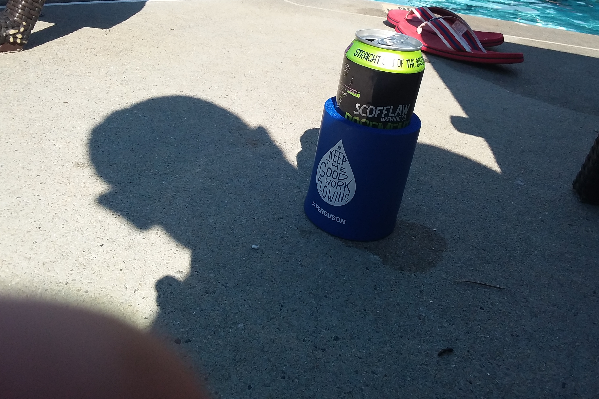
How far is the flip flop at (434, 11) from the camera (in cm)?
127.0
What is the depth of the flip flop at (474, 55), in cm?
110.8
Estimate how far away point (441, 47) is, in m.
1.072
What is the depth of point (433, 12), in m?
1.236
